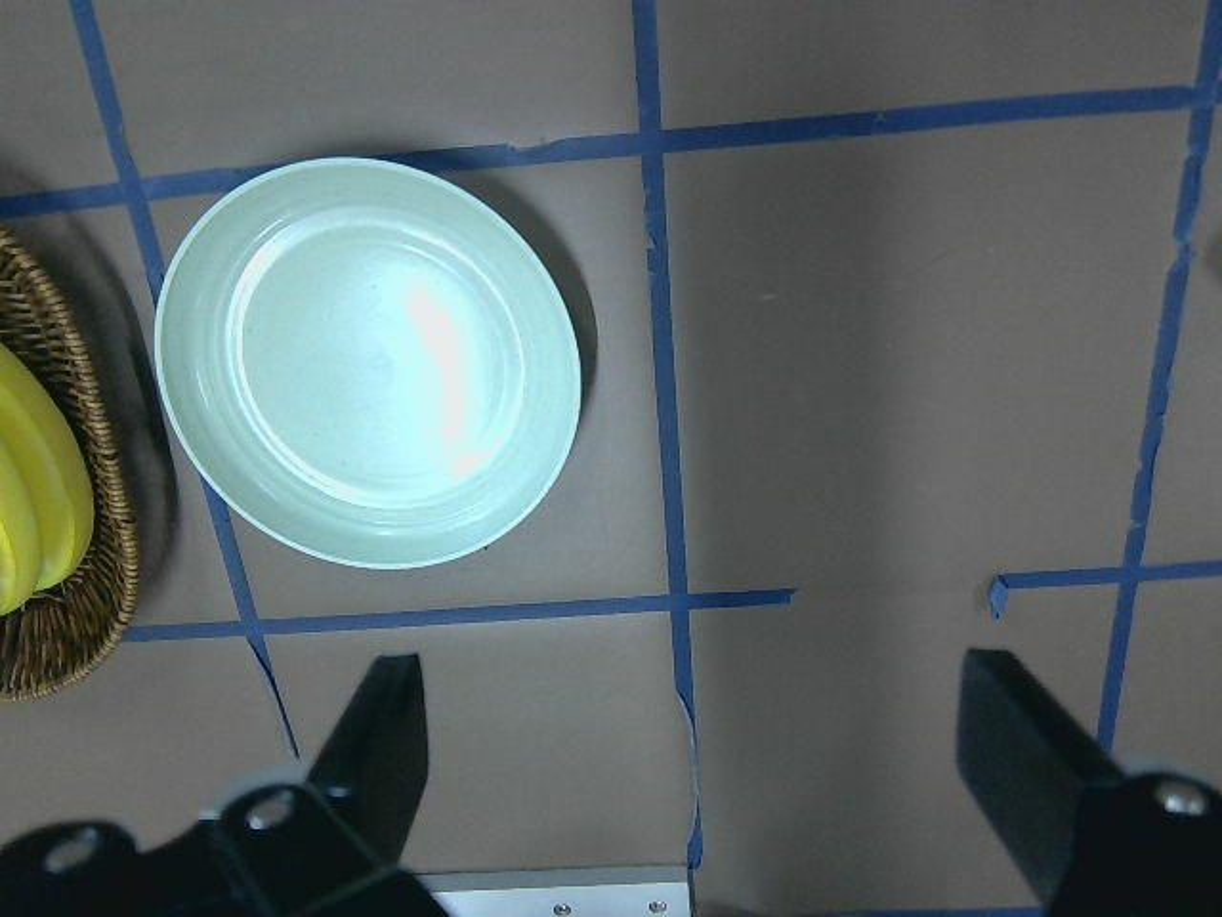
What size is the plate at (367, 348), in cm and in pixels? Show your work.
True size ≈ 19.5 cm
Edge pixels: (212, 207), (522, 518)
Size in the image = sqrt((522 - 212)^2 + (518 - 207)^2) = 439 px
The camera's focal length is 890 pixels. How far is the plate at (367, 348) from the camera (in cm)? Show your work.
Depth = focal length * true size / size in the image = 890 * 19.5 / 439 = 39.5 cm
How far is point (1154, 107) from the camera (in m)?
0.382
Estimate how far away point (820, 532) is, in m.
0.462
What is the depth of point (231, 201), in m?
0.383
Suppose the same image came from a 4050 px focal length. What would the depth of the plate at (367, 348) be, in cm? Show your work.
Depth = focal length * true size / size in the image = 4050 * 19.5 / 439 = 179.9 cm
